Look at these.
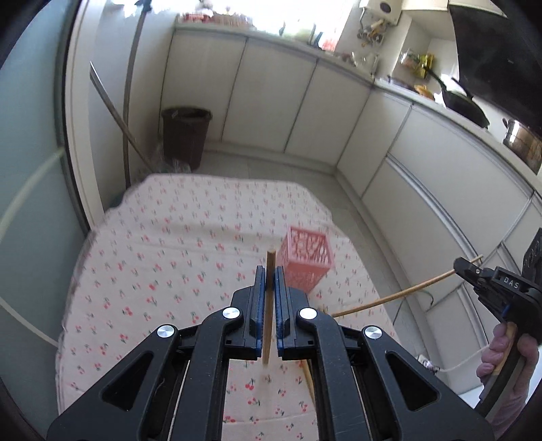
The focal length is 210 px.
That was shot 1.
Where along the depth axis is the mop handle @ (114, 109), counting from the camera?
In camera coordinates, the mop handle @ (114, 109) has a depth of 34.9 cm.

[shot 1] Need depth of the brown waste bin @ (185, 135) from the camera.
The z-distance from the camera to the brown waste bin @ (185, 135) is 84.1 cm.

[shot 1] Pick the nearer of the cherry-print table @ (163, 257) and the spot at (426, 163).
Checking the cherry-print table @ (163, 257) against the spot at (426, 163), the one with less depth is the cherry-print table @ (163, 257).

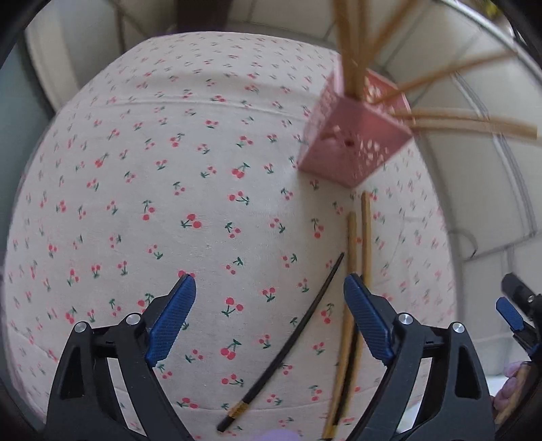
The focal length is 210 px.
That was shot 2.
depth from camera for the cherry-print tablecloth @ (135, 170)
The image puts the cherry-print tablecloth @ (135, 170) at a depth of 16.4 cm.

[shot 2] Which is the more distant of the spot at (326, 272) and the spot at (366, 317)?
Depth comparison of the spot at (326, 272) and the spot at (366, 317): the farther is the spot at (326, 272).

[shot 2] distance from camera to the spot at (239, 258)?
The image puts the spot at (239, 258) at a depth of 16.4 cm.

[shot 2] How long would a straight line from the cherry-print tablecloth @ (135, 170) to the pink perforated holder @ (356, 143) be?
The straight-line distance between the cherry-print tablecloth @ (135, 170) and the pink perforated holder @ (356, 143) is 19.7 cm.

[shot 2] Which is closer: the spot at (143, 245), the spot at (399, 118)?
Of the spot at (143, 245) and the spot at (399, 118), the lower depth value goes to the spot at (399, 118).

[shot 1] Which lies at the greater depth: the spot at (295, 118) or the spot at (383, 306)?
Between the spot at (295, 118) and the spot at (383, 306), the more distant from the lens is the spot at (295, 118).

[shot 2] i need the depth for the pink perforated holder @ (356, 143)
The distance between the lens and the pink perforated holder @ (356, 143) is 15.0 cm.

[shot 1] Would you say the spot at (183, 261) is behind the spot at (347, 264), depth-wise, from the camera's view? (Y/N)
N

